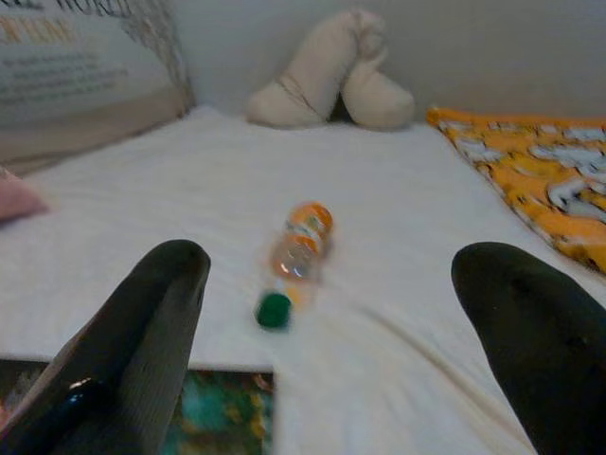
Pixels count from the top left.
Physically speaking, which is wider, the bottle or the green cap at <272, 315>?
A: the bottle
B: the green cap

A

i need to know: does the green cap at <272, 315> go farther from the camera or closer to the camera when it's moved to the cream stuffed toy?
A: farther
B: closer

A

Imagine sliding the bottle at <291, 272> to where the green cap at <272, 315> is: how far left/right, up/down and forward/back does it go, by the camera's axes?
A: 0.6 inches left / 1.2 inches up / 2.3 inches back
B: 0.6 inches left / 1.2 inches down / 2.3 inches back

B

The green cap at <272, 315> stays put while the pink pillow at <20, 201> is moved to it. Is that move closer to the camera or farther from the camera?
A: farther
B: closer

B

Find the bottle in the image. Is the pink pillow at <20, 201> to the right or left of it?
A: right
B: left

B

Toward which side of the frame must the cream stuffed toy be moved to get to the pink pillow at <20, 201>? Choose left or right.
A: right
B: left

B

